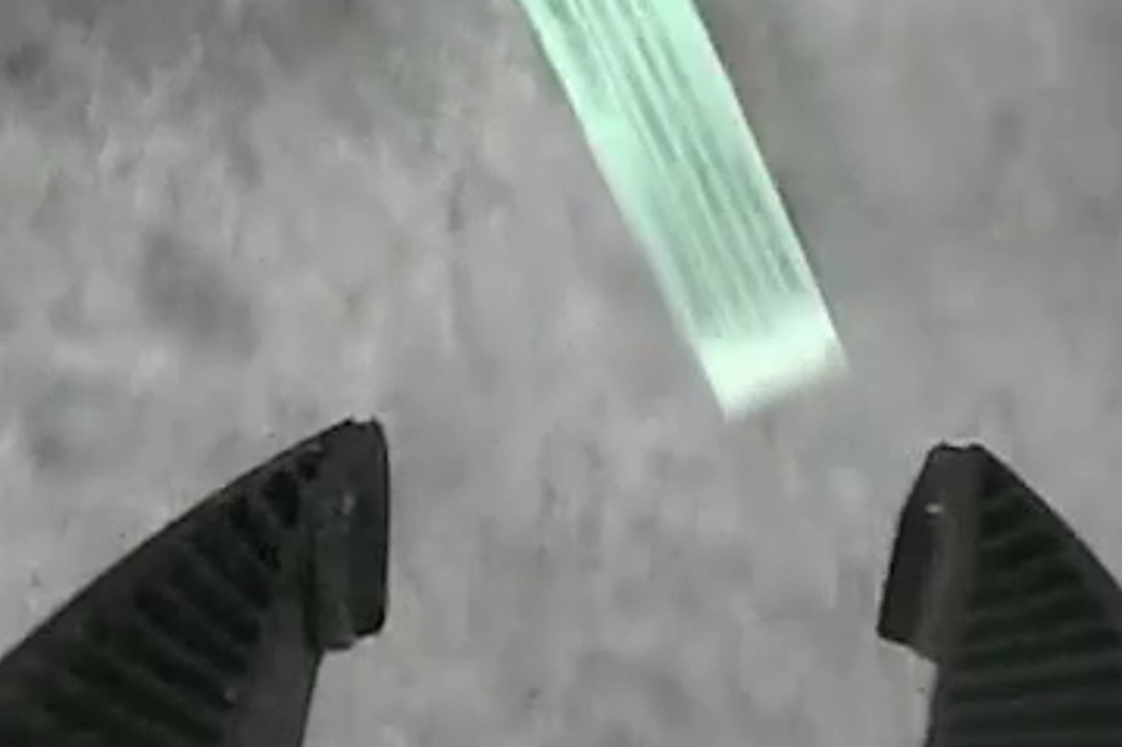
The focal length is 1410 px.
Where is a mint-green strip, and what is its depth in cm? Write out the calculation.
Position in the image: (670, 142)
Edges: (600, 173), (743, 108)
Apparent size = √((743 - 600)² + (173 - 108)²) = 157 px
Actual size ≈ 1.8 cm
Depth = focal length × actual size / apparent size = 1410 × 1.8 / 157 = 16.2 cm
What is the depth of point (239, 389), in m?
0.178
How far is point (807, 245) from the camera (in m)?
0.169
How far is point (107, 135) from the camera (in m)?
0.166
